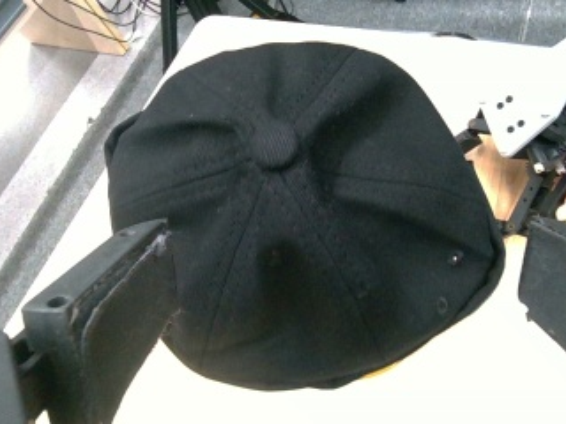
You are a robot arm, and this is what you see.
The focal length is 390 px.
Judging by eye, pixel (122, 96) is 5 ft from the camera.
